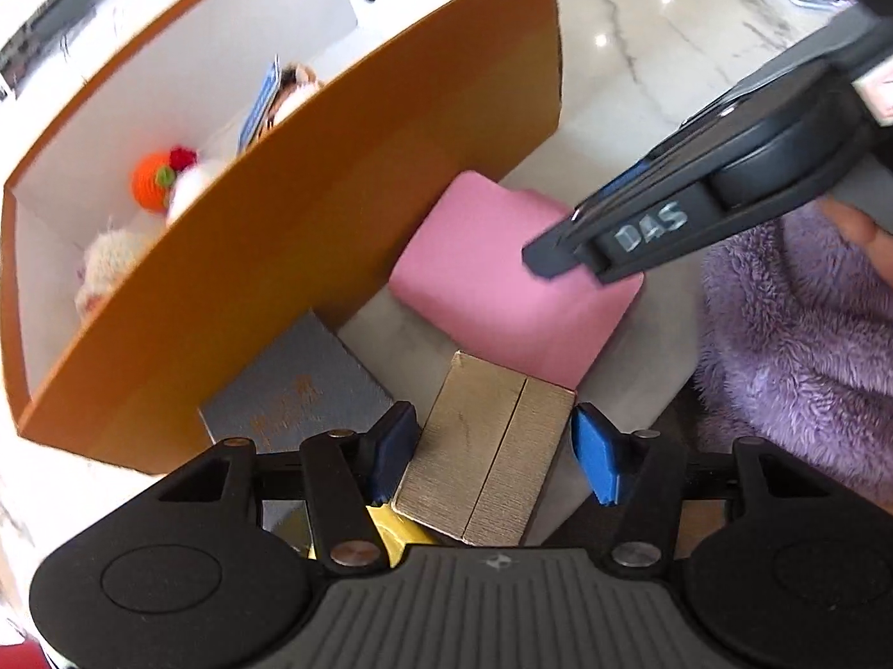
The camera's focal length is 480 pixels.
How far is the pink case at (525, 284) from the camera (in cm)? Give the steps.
True size ≈ 10.0 cm
Edge pixels: (425, 220), (608, 338)
Size in the image = √((608 - 425)² + (338 - 220)²) = 218 px
Distance = focal length × true size / size in the image = 480 × 10.0 / 218 = 22.0 cm
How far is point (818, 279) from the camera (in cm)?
15.9
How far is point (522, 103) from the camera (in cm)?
22.7
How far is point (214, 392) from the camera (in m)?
0.185
